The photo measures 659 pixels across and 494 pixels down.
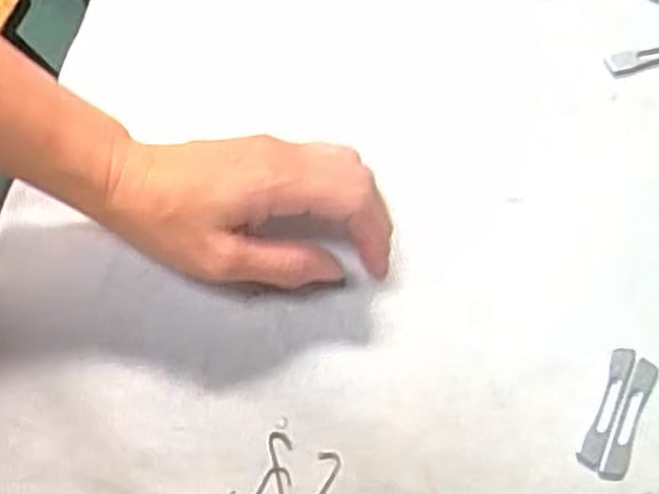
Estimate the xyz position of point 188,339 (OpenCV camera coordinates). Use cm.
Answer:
(-6.9, 4.5, 39.5)

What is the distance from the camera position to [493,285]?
0.400 metres

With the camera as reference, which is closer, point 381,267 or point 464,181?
point 381,267

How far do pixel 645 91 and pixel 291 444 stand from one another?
0.835 ft

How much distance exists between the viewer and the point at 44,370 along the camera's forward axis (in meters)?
0.390

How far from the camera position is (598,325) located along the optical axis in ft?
1.293

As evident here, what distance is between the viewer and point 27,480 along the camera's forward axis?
1.247ft

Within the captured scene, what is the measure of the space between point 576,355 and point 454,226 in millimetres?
86

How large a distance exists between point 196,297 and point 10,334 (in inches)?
3.63

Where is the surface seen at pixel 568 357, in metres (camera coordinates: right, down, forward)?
(0.115, 0.053, 0.390)

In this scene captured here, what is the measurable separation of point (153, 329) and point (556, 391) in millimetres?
197

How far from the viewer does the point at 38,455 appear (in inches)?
15.08

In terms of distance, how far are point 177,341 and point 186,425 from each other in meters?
0.041

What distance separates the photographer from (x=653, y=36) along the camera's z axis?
16.86 inches

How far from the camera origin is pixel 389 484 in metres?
0.379

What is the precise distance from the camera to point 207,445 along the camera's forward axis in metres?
0.384

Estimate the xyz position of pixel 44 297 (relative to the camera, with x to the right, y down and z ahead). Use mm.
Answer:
(-141, 25, 397)

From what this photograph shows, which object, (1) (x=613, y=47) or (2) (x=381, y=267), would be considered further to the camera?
(1) (x=613, y=47)

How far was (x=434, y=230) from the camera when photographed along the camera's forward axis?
16.14 inches

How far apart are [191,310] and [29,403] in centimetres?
8.9
